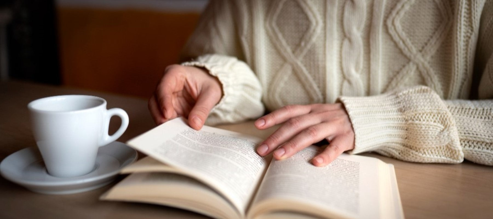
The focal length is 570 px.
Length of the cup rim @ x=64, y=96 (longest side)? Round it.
0.07m
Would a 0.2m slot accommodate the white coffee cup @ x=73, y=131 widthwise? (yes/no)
yes
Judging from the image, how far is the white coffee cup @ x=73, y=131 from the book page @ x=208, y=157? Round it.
0.12m
